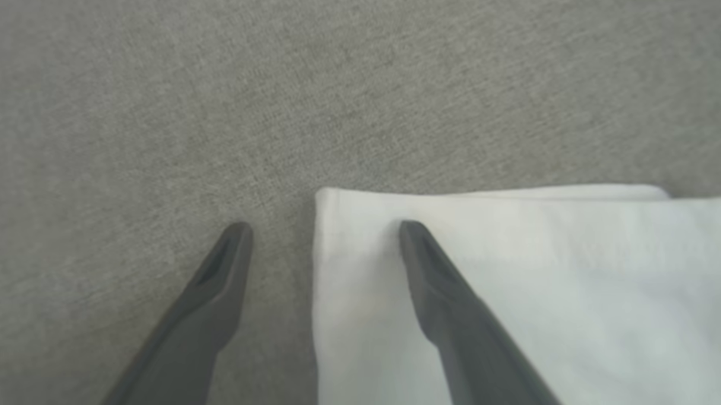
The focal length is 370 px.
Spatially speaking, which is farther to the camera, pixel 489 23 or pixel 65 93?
pixel 489 23

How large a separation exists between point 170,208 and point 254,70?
0.048 m

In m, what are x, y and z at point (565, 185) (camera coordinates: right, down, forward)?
(0.064, -0.005, 0.121)

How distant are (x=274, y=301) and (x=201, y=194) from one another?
0.037 meters

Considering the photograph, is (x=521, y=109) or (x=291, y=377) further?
(x=521, y=109)

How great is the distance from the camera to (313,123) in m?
0.113

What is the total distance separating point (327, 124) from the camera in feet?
0.371

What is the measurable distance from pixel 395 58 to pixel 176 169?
0.075m

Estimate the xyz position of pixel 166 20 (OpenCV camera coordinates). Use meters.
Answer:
(-0.059, -0.056, 0.110)

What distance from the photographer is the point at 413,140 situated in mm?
116

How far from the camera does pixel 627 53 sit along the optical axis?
0.130 metres

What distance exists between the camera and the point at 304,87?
0.114 meters

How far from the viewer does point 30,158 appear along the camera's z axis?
99 mm

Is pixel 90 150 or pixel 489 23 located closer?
pixel 90 150

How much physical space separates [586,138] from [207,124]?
11.8 centimetres

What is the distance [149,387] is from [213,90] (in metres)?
0.083

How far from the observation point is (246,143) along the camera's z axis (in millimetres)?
109

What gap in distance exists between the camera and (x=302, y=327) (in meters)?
0.104

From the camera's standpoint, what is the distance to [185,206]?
10.4 cm

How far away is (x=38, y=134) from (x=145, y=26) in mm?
45

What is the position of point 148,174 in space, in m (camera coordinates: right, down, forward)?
(-0.061, -0.008, 0.103)
